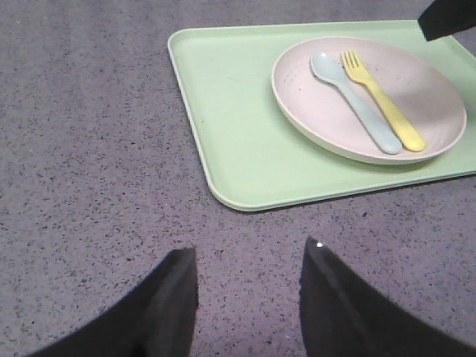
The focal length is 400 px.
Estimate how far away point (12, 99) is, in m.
0.38
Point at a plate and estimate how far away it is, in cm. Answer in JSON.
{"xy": [427, 99], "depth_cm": 44.3}
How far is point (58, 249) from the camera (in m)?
0.29
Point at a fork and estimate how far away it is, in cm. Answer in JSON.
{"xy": [406, 132], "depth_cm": 39.9}
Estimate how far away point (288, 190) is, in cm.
34.9
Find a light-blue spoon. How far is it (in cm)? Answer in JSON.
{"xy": [325, 69], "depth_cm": 45.4}
